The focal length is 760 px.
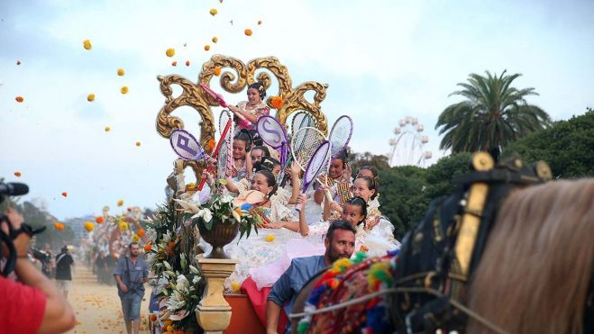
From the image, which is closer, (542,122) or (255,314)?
(255,314)

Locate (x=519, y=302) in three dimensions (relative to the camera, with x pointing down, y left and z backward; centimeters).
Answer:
(43, -72, -246)

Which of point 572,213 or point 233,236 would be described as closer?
point 572,213

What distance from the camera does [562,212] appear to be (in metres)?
2.46

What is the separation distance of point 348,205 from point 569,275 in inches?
186

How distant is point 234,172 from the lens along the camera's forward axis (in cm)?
897

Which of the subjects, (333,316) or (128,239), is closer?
(333,316)

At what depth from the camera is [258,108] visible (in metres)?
9.83

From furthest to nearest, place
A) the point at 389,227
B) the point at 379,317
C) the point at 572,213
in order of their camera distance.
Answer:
the point at 389,227 → the point at 379,317 → the point at 572,213

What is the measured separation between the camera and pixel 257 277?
709 centimetres

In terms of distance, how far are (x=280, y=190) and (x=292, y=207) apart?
0.76 ft

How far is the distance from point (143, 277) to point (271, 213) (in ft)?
23.2

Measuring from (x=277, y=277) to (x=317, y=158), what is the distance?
4.69 feet

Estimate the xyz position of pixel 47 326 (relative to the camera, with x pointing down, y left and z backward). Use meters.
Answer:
(0.62, 0.97, -2.97)

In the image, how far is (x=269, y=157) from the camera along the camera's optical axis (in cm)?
933

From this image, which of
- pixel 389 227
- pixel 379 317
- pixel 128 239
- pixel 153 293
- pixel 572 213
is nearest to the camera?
pixel 572 213

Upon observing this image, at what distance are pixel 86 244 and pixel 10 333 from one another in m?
51.3

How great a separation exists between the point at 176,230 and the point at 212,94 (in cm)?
171

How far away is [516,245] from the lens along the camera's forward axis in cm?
252

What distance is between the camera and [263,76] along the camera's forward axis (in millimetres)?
9898

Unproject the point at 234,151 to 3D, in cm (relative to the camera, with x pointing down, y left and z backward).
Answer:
(-19, 75, -922)

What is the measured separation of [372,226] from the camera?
25.9ft

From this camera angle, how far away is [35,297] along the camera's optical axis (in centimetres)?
293
